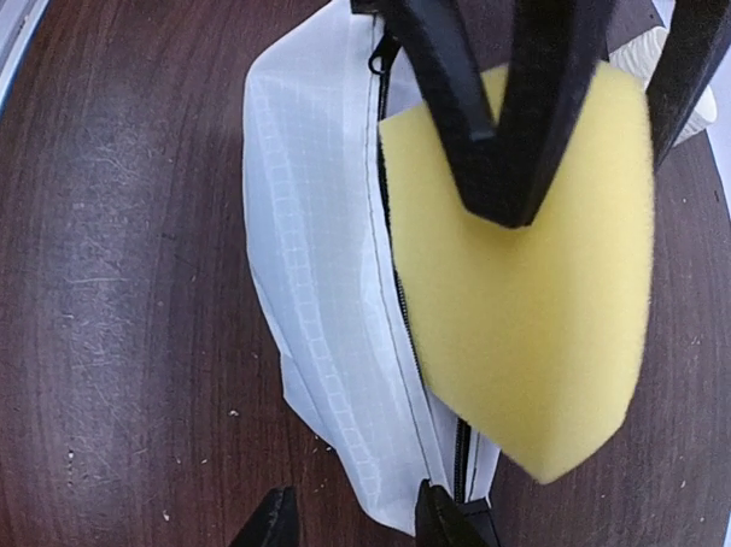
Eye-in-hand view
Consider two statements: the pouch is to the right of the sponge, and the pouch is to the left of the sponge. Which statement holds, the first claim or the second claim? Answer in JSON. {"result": "the second claim"}
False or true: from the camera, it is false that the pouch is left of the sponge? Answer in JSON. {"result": "false"}
